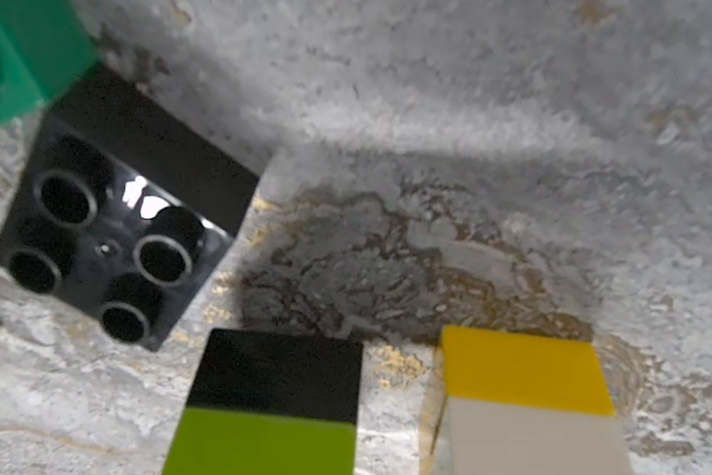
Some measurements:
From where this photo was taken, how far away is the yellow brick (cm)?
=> The camera is 11.4 cm from the yellow brick.
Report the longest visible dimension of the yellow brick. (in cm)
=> I make the yellow brick about 3.2 cm.
